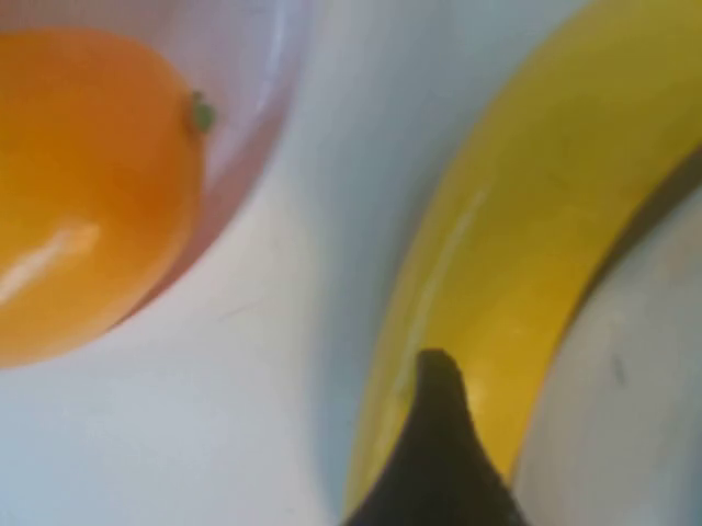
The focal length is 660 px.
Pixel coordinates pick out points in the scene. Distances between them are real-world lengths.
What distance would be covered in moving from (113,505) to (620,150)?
165 millimetres

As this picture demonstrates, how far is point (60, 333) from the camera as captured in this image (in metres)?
0.133

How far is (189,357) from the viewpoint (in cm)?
18.5

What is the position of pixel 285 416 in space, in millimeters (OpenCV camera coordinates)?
(-17, 38, 182)

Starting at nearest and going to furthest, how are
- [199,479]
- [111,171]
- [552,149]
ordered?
[111,171] → [552,149] → [199,479]

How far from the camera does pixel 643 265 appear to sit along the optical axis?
0.163 metres

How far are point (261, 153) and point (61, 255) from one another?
6.6 cm

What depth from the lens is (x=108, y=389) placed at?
190 millimetres

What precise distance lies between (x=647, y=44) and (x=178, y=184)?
0.107 m

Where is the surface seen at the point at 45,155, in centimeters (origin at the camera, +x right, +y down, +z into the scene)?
(-5.4, -2.2, 12.0)

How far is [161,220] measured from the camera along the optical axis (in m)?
0.133

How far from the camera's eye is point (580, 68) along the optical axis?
0.151m

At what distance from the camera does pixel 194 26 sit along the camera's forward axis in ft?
0.570

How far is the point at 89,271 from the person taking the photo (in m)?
0.127

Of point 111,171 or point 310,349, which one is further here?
point 310,349

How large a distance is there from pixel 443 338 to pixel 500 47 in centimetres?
7.3

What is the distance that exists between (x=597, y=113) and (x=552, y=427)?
78 millimetres

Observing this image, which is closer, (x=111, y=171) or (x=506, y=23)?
(x=111, y=171)

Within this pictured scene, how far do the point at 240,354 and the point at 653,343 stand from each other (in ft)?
0.348

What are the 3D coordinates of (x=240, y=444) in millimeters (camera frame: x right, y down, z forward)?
(-30, 46, 185)

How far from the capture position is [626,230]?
6.32 inches

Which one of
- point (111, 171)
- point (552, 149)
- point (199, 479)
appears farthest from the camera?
point (199, 479)
